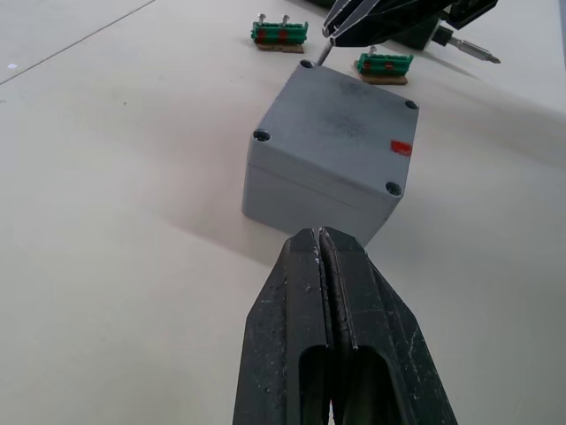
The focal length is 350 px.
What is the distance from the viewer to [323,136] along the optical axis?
160mm

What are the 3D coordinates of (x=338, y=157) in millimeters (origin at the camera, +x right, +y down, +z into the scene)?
(24, -24, 154)

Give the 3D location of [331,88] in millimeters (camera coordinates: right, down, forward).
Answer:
(25, -66, 186)

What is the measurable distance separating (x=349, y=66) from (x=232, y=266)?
8.40 inches

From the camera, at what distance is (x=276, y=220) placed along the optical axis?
0.185 meters

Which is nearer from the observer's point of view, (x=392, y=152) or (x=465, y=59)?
(x=392, y=152)

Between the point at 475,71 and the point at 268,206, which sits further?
the point at 475,71

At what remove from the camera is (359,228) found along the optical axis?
6.68 inches

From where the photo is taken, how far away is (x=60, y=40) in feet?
0.870

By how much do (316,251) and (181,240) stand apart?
0.124m

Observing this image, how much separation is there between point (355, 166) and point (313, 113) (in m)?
0.037

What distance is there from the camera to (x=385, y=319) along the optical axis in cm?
6.2

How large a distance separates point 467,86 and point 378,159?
234 millimetres

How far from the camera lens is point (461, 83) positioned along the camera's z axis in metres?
0.328

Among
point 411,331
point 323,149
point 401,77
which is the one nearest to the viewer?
point 411,331

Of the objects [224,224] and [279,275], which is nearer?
[279,275]

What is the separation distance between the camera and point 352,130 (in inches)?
6.61

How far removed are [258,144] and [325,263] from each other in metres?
0.086

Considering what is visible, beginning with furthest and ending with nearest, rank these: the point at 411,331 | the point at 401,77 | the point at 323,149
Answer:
the point at 401,77, the point at 323,149, the point at 411,331

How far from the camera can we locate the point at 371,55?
11.22 inches

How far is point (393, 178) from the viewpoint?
0.152 metres

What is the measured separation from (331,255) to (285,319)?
20 millimetres

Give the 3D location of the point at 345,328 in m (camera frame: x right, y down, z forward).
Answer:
(0.011, 0.020, 0.061)
